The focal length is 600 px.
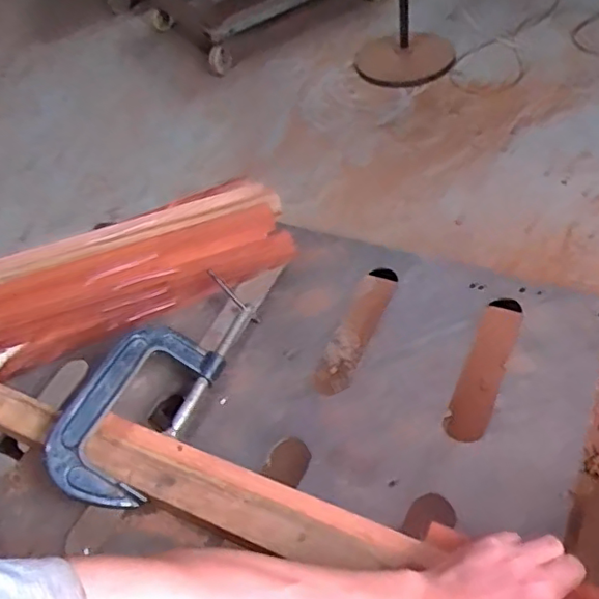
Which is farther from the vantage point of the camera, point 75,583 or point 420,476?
point 420,476

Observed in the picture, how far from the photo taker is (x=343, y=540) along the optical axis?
0.503 m

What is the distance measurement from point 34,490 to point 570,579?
1.697ft

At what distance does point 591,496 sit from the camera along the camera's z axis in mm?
531

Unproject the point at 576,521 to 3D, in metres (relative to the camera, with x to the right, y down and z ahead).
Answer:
(0.240, 0.192, 0.523)

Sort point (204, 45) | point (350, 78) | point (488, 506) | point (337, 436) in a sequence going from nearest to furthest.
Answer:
point (488, 506) < point (337, 436) < point (350, 78) < point (204, 45)

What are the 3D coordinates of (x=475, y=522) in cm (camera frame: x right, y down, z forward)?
(15.5, 19.8, 53.5)

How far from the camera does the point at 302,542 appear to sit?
0.505m

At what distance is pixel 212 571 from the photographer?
36.6cm

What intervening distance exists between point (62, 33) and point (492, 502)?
7.657ft

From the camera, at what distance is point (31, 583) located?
0.309 metres

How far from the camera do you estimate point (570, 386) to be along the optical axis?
0.594 m

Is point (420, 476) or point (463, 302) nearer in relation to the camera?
point (420, 476)

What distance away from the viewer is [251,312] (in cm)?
70.8

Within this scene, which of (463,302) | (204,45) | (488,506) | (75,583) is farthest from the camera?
(204,45)

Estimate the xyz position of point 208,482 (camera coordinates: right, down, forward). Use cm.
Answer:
(-8.3, 16.7, 55.2)

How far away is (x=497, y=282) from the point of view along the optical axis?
0.696 metres

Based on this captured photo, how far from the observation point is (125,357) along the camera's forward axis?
2.036 ft

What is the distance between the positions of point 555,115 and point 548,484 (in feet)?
6.293

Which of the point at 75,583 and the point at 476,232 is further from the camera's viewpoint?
the point at 476,232

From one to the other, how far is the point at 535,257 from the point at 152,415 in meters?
1.310

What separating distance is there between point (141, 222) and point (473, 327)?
0.406 metres

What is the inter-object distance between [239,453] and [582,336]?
0.374 meters
